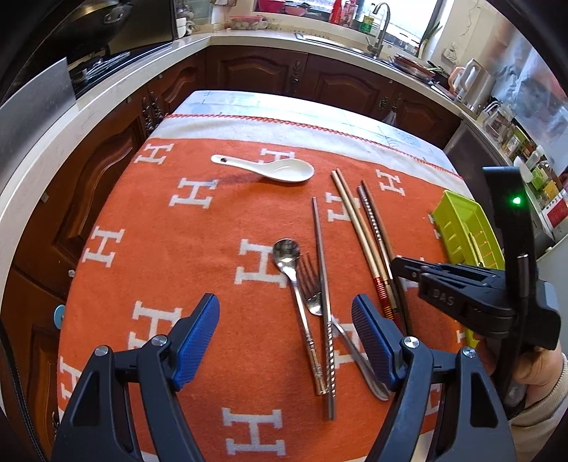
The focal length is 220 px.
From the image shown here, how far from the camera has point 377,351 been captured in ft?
0.26

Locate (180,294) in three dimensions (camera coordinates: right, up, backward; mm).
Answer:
(-87, -45, -169)

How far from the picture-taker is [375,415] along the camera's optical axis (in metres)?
0.14

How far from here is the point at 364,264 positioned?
216mm

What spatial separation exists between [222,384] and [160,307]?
81 mm

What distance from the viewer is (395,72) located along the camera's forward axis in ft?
1.80

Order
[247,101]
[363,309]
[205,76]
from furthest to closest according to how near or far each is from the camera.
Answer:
[205,76], [247,101], [363,309]

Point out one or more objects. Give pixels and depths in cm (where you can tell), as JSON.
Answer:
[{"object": "pale counter", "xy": [141, 68]}, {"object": "small table", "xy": [284, 110], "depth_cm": 36.5}, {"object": "white ceramic spoon", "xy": [273, 169], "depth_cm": 25.2}, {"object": "lone metal chopstick", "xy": [323, 285], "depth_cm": 18.9}, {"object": "metal spoon", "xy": [296, 291], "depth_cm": 18.6}]

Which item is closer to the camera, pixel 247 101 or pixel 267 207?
pixel 267 207

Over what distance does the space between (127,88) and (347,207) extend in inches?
15.65

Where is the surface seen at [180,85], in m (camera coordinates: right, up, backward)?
(-0.291, 0.443, -0.456)

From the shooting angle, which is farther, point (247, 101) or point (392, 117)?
point (392, 117)

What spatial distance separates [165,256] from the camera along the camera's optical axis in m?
0.18

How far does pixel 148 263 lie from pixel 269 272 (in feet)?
0.38

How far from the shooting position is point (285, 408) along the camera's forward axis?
5.32 inches

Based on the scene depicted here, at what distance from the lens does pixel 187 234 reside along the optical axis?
0.20 metres

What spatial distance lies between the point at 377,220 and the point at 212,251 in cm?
19.1

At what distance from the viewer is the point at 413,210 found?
0.28m
